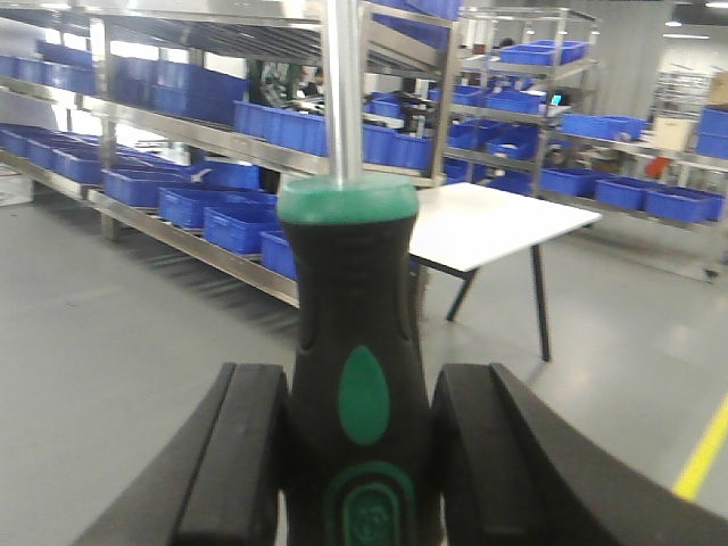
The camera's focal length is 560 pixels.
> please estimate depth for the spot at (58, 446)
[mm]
1718
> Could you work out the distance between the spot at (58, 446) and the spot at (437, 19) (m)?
1.955
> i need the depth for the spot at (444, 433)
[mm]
103
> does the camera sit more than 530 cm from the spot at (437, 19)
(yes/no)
No
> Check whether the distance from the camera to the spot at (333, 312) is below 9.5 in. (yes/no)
Yes
